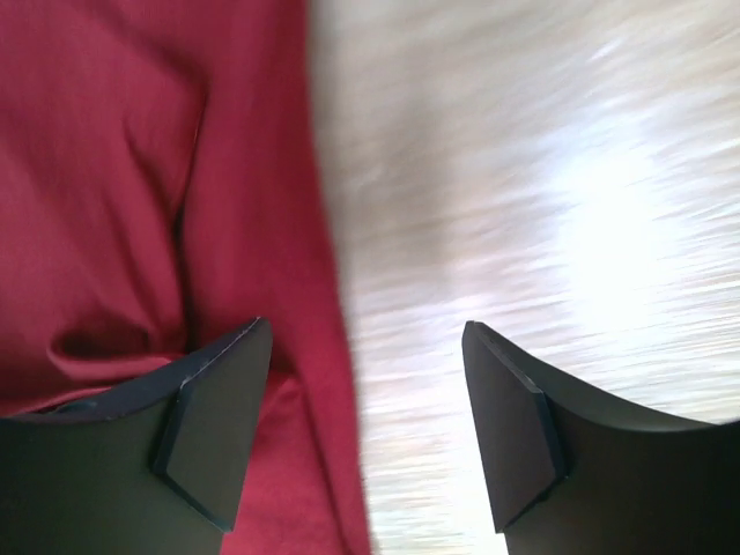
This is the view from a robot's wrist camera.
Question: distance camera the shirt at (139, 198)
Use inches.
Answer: 7.4 inches

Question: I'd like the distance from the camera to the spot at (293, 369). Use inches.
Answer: 8.2 inches

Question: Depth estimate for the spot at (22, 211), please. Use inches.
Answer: 7.9 inches

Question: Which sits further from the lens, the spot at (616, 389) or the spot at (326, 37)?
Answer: The spot at (616, 389)

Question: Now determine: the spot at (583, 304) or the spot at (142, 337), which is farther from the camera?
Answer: The spot at (142, 337)

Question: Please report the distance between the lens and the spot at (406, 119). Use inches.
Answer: 6.6 inches

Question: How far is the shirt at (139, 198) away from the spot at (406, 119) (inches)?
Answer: 4.5 inches

